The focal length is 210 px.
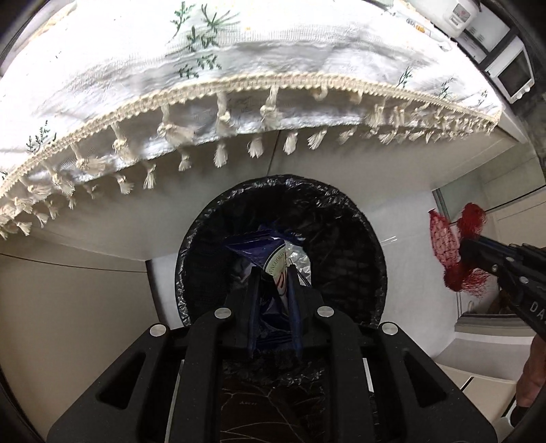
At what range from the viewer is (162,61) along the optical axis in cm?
6.3

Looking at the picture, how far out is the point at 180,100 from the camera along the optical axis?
0.086 m

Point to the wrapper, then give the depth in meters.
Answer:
(273, 259), 0.111 meters

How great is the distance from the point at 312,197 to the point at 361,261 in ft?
0.418

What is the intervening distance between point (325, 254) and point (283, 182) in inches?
7.03

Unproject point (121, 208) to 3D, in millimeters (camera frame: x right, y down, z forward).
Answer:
(-210, -22, 240)

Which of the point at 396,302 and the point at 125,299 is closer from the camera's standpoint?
the point at 125,299

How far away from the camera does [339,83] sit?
0.103 meters

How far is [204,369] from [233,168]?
22.3 centimetres

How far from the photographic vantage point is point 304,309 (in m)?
0.080

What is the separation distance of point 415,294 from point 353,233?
3.426 ft

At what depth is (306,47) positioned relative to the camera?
76mm

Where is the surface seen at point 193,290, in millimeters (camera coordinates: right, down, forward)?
(-97, 84, 243)

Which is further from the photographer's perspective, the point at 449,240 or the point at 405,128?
the point at 405,128

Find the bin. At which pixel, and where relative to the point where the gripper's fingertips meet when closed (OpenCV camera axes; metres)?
(358,238), offset (0.131, -0.013, 0.165)

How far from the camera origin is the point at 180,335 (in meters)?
0.069

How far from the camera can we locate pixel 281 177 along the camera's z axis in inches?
10.65

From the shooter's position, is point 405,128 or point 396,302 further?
point 396,302

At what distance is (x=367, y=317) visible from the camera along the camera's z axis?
0.854 ft
